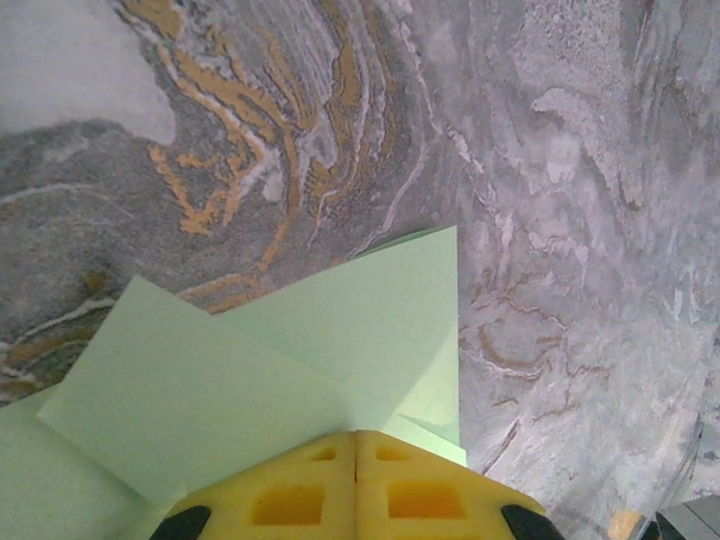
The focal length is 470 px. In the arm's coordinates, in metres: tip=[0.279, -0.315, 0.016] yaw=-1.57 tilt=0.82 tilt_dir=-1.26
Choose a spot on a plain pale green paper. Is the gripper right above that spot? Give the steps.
Plain pale green paper: pixel (43, 507)
Where the gripper would land: (344, 453)
Gap right in the picture ≈ -0.051 m
Gap up in the picture ≈ 0.016 m (as if seen from straight overhead; perspective puts the point's pixel below the landing spot)
Picture right, in the arm's axes = (cos(yaw), sin(yaw)) = (cos(-1.57), sin(-1.57)) = (0.001, -1.000)
Picture up, in the arm's axes = (-sin(yaw), cos(yaw)) = (1.000, 0.001)
Move = gap right × picture right + gap up × picture up = -0.051 × (0.001, -1.000) + 0.016 × (1.000, 0.001) = (0.016, 0.051) m
Goal = tip + move = (0.279, -0.315) + (0.016, 0.051) = (0.295, -0.264) m
Distance to move = √(0.016² + 0.051²) = 0.053 m
Lined up (within 0.02 m)? 0.053 ≥ 0.02, so no
